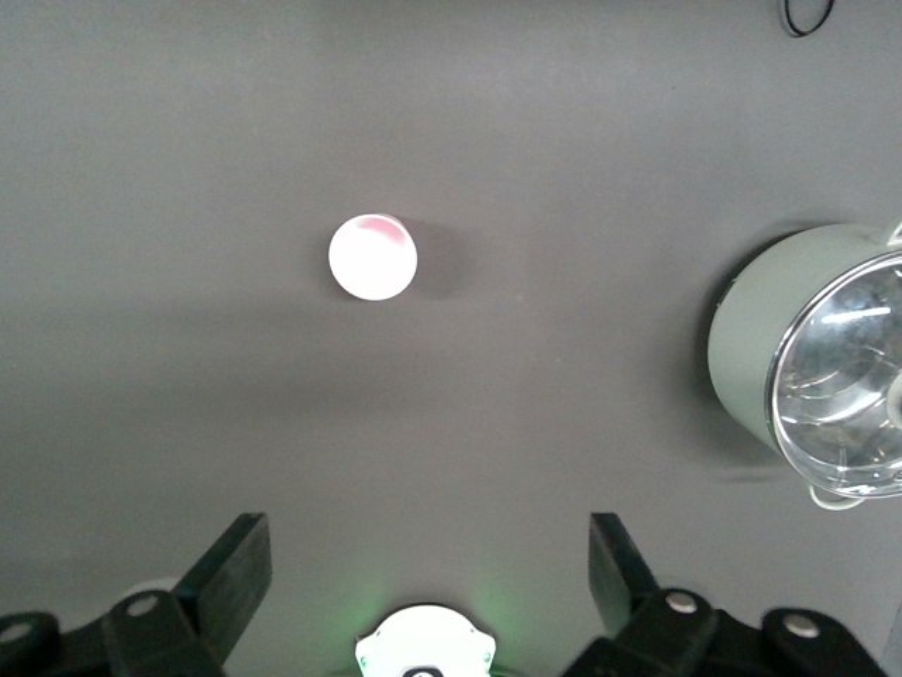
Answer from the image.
What distance is there between the grey-green pot located at (747,340) and the pink cup located at (372,258)? Answer in cm. A rough figure will do. Answer in a sentence.

The grey-green pot and the pink cup sit about 37 centimeters from each other.

Does a 5 centimeters opening suffice to grasp the pink cup across its width? (yes/no)

no

What depth does the camera see the grey-green pot at? Answer in cm. A rough figure will do. Answer in a sentence.

The grey-green pot is at a depth of 53 centimeters.

What is the distance between the camera and the pink cup? Answer in cm. A rough figure will do. Answer in a sentence.

The camera's distance to the pink cup comes out to 49 centimeters.

